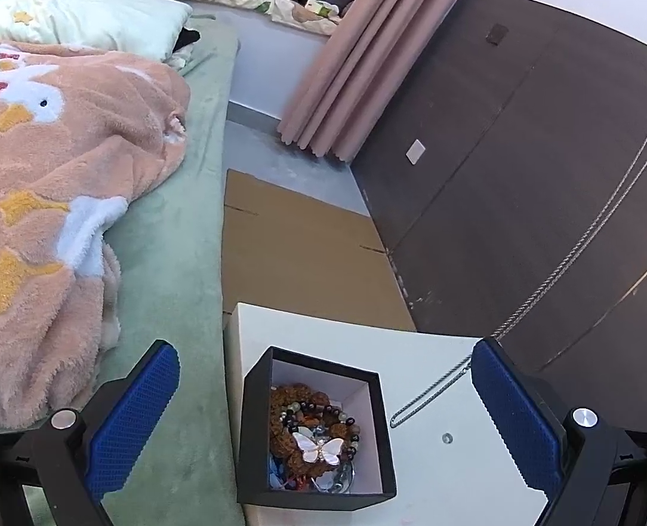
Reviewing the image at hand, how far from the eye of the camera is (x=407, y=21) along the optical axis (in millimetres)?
1354

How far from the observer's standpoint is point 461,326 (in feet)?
3.620

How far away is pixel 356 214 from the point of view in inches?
65.14

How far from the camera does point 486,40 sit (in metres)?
1.200

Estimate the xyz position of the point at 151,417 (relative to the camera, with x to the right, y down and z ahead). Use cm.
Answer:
(-4.8, 4.4, 8.9)

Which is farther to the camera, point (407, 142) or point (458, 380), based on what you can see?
point (407, 142)

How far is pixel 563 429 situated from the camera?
0.211ft

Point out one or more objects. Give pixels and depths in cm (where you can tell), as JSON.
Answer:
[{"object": "necklace", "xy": [616, 209]}, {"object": "box", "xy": [317, 433], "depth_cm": 28.2}]

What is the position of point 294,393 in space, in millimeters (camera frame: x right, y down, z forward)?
(-25, 113, 306)

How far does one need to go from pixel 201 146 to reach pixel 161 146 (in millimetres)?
101

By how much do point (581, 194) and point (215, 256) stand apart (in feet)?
3.041

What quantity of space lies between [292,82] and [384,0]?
1.986 feet

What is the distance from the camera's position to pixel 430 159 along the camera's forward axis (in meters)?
1.414

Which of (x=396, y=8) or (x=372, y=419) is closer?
(x=372, y=419)

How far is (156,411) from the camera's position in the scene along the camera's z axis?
92 millimetres

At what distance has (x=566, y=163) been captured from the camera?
2.823 feet

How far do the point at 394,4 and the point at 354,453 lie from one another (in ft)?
5.440

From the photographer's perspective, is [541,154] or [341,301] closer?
[541,154]
